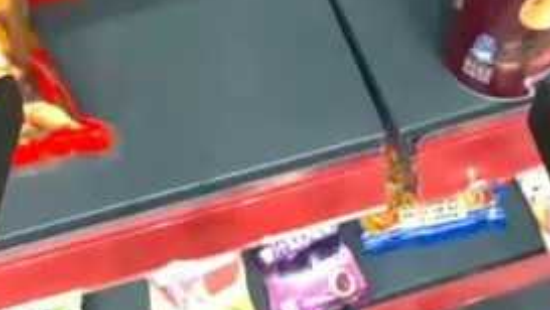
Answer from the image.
| the spot at pixel (510, 67)/the spot at pixel (154, 49) farther from lens | the spot at pixel (154, 49) |
| the spot at pixel (353, 89) range from camera | 393 mm |
| the spot at pixel (514, 1) distance from viewpoint | 315 mm |
